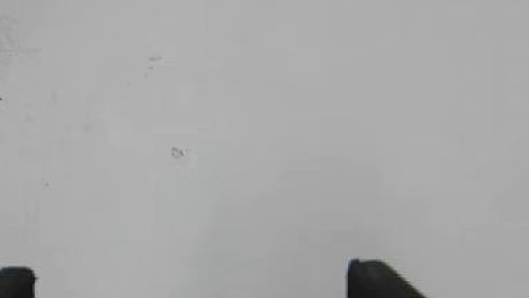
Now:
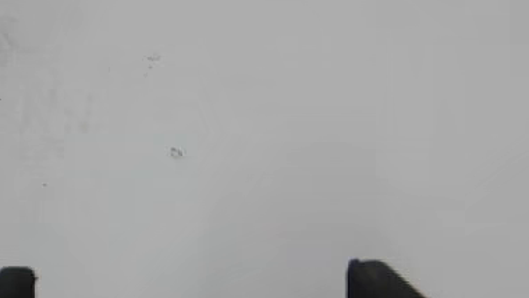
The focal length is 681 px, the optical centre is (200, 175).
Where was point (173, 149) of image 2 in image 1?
[174, 149]
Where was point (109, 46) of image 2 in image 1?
[110, 47]
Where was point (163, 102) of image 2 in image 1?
[164, 102]
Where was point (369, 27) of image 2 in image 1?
[369, 28]
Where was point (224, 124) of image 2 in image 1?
[225, 124]
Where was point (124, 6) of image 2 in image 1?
[125, 7]
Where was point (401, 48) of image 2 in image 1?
[401, 48]
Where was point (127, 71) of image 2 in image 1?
[128, 72]
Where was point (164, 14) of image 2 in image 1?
[165, 15]
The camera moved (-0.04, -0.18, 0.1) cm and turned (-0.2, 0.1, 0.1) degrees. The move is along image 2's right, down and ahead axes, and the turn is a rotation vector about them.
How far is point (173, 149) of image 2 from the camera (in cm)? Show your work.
Same point in image 1: (174, 149)
Lens distortion: small
With the camera's turn undone = (174, 149) rotated by (0.2, -0.1, -0.1) degrees = (173, 147)
Parallax in y = 147 - 149 = -2 px, too small to triangulate
Estimated depth ≈ 41.7 cm
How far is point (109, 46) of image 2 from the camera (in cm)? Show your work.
Same point in image 1: (110, 47)
Lens distortion: small
With the camera's turn undone = (110, 47) rotated by (0.2, -0.1, -0.1) degrees = (109, 45)
Parallax in y = 45 - 46 = -1 px, too small to triangulate
Estimated depth ≈ 47.0 cm
